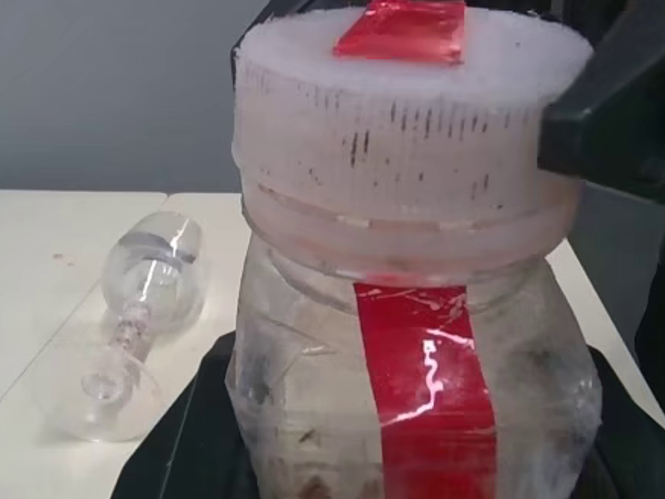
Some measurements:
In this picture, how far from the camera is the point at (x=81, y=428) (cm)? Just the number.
31.7

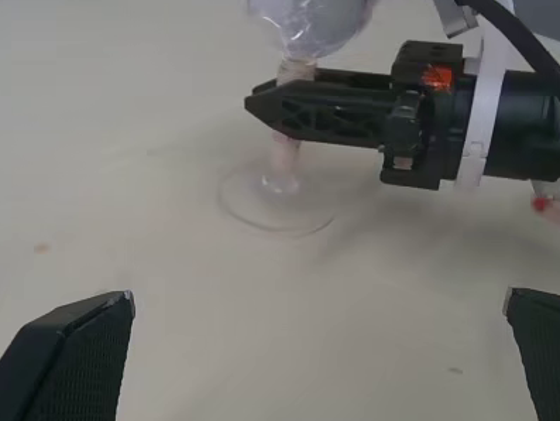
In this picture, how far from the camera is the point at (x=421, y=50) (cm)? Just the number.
25.4

